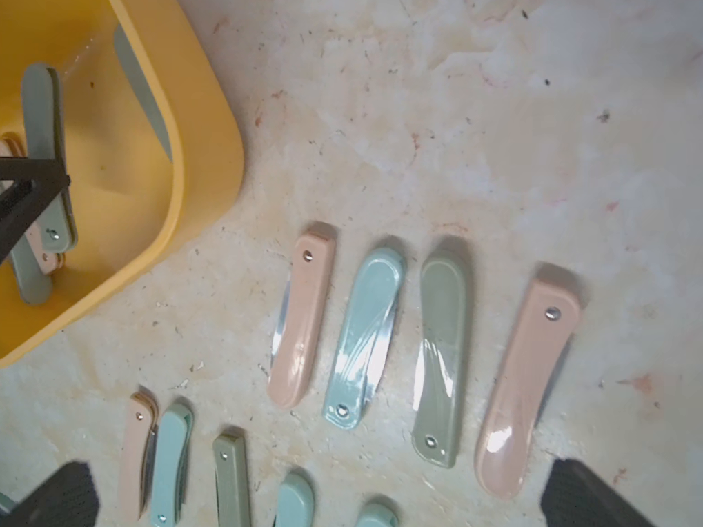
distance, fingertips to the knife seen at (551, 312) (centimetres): 14.0
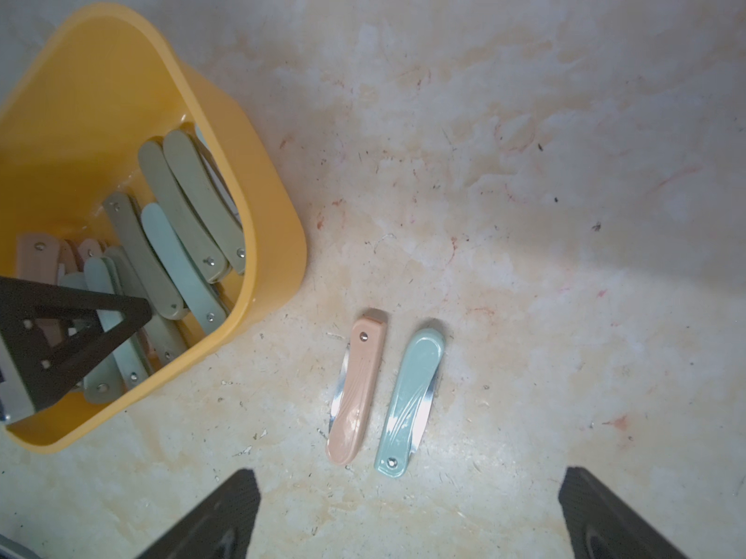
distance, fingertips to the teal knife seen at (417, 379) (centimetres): 9.8
